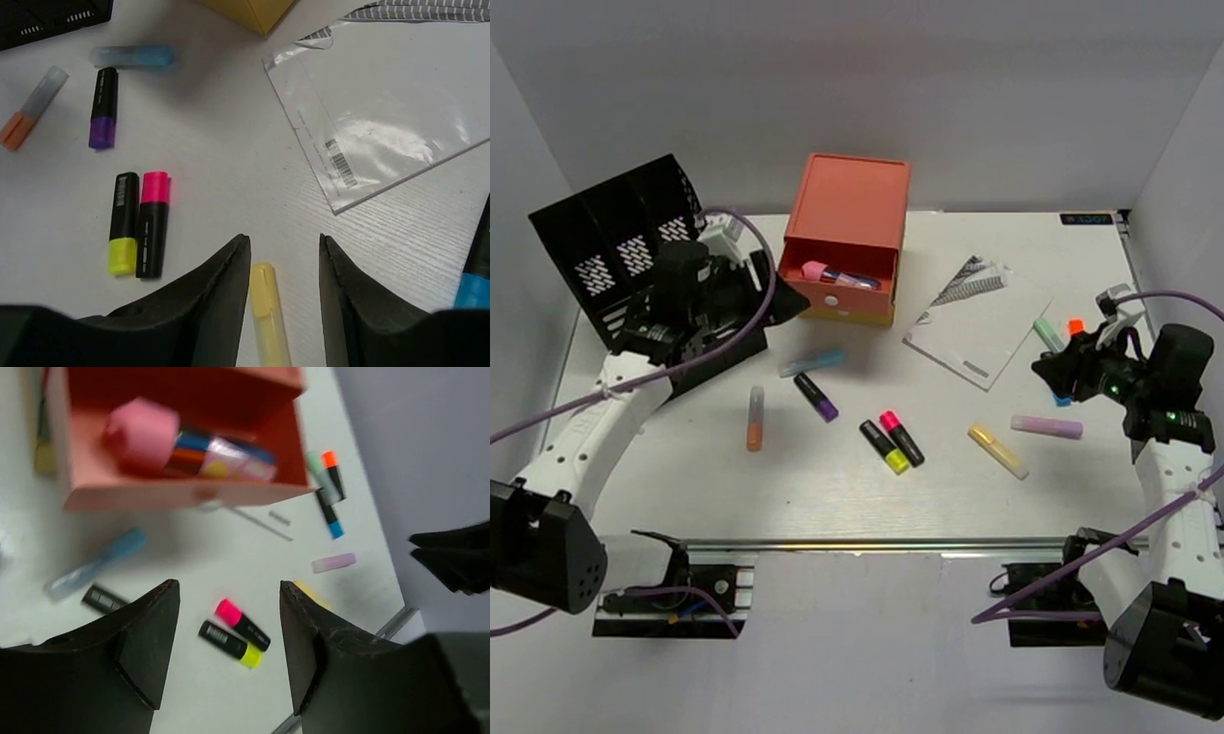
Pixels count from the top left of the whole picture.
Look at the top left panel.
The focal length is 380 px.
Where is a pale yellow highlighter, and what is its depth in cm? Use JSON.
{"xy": [271, 337], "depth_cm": 30.3}
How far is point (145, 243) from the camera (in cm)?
35.9
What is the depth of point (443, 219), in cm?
30.8
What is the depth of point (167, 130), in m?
0.411
